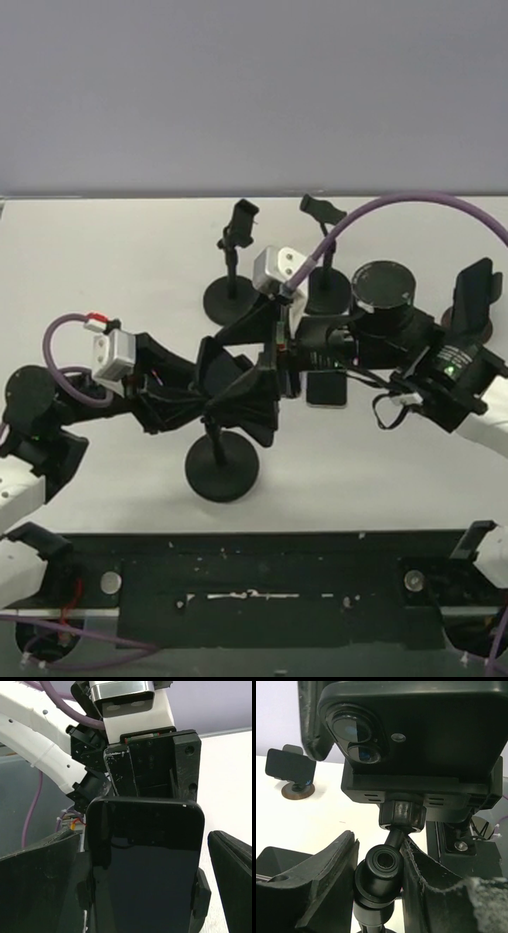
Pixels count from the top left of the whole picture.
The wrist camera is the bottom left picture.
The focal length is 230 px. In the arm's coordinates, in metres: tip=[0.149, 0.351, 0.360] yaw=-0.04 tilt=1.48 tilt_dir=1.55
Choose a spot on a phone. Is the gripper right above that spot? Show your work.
Phone: at (146, 891)
Going straight down, the gripper lands at: (142, 833)
Gap right in the picture ≈ 0.001 m
Gap up in the picture ≈ -0.035 m
Picture right, in the arm's axes = (cos(yaw), sin(yaw)) = (cos(-0.04), sin(-0.04)) = (0.999, -0.040)
Picture up, in the arm's axes = (-sin(yaw), cos(yaw)) = (0.040, 0.999)
Move = gap right · picture right + gap up · picture up = 0.001 · (0.999, -0.040) + (-0.035) · (0.040, 0.999) = (0.000, -0.035) m
New position = tip + move = (0.149, 0.351) + (0.000, -0.035) = (0.149, 0.316) m
Length of the move = √(0.000² + (-0.035)²) = 0.035 m
Lined up (within 0.02 m)? 0.035 ≥ 0.02, so no
